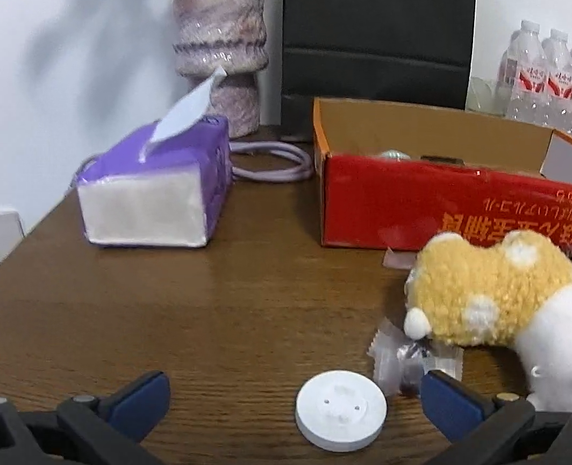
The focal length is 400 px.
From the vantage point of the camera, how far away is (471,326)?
0.594 ft

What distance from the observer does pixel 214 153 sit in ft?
1.03

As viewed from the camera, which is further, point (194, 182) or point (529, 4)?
point (529, 4)

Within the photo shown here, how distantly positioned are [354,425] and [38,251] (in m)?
0.29

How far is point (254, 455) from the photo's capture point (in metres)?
0.15

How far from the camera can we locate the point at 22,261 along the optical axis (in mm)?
287

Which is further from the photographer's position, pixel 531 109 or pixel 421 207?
pixel 531 109

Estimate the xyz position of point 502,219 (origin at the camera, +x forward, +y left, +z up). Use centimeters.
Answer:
(27.2, -16.3, 1.3)

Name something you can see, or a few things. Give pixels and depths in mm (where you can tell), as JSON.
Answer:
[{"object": "purple tissue pack", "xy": [161, 188], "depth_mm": 272}, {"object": "crinkled clear wrapper", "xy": [400, 356]}, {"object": "brown wooden table", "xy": [193, 301], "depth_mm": 244}]

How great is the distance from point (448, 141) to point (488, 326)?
350 millimetres

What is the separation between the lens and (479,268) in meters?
0.19

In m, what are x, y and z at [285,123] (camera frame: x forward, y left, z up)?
(0.527, 0.001, 0.147)

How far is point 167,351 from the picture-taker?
0.21 m

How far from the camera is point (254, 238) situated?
0.31 metres

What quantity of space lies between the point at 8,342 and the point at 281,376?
0.581 feet

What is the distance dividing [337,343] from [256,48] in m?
0.43

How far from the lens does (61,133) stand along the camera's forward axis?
0.66 meters

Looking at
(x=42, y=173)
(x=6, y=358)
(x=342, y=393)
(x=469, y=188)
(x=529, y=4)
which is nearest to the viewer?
(x=342, y=393)
